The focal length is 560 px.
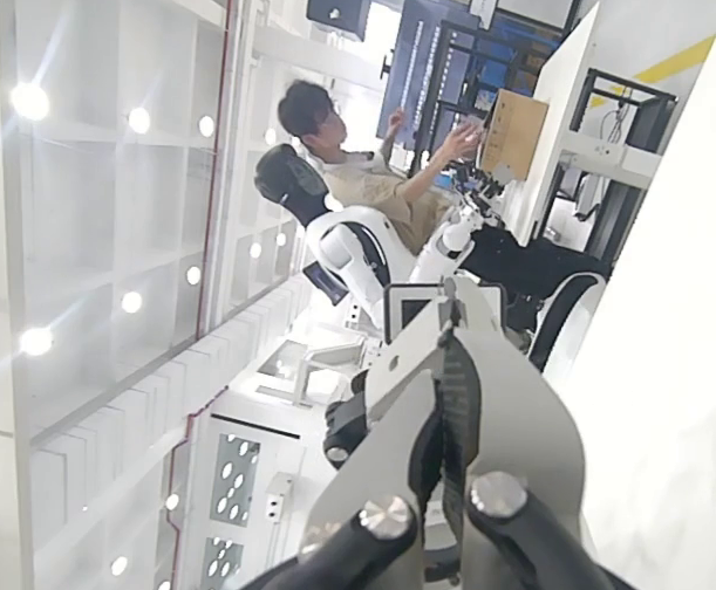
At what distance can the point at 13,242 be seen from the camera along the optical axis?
3.535 metres

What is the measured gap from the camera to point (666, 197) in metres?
0.454

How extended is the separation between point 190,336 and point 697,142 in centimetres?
576.4

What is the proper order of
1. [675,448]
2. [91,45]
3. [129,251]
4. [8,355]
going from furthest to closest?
[129,251], [91,45], [8,355], [675,448]

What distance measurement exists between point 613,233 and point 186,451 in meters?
4.911

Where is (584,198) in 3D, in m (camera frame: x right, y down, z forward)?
(1.097, -0.444, 2.437)

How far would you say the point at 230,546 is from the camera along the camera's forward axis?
541.7cm

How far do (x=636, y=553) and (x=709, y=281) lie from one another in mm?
197

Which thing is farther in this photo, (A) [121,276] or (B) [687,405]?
(A) [121,276]

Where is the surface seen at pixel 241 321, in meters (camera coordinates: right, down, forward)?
(-1.124, 0.338, 5.970)

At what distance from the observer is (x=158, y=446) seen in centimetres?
523.1

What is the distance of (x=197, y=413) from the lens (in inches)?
221.76

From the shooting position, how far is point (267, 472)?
543.1 cm

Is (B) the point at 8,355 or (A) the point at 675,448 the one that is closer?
(A) the point at 675,448

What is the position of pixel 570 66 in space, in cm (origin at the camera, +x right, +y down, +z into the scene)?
(57.4, -58.6, 140.8)

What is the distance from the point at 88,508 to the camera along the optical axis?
15.182 ft

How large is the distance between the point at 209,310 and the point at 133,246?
114.1cm

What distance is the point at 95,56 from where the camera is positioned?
4.335 metres

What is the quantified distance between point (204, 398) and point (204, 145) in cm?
244.7

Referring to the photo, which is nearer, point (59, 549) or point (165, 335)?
point (59, 549)

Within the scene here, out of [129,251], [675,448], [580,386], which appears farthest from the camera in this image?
[129,251]

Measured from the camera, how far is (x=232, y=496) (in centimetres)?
545.7

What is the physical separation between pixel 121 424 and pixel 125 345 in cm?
69.7
